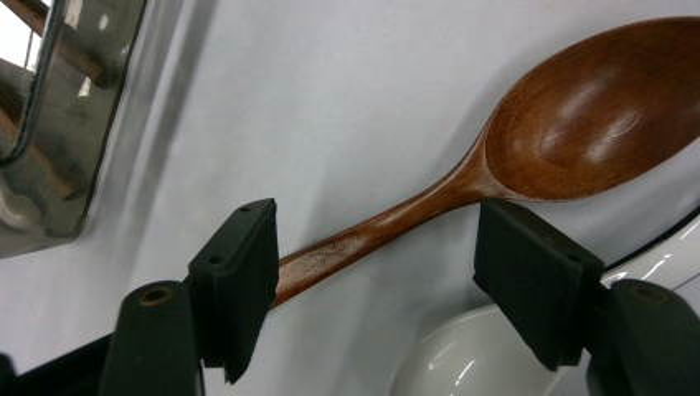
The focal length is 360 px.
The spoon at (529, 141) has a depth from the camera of 10.4 centimeters.
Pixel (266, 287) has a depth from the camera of 8.7 centimeters.
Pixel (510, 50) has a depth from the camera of 11.1 centimeters.
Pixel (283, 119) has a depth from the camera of 12.3 centimeters.
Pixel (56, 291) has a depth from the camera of 14.1 centimeters.
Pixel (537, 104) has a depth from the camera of 10.2 centimeters.
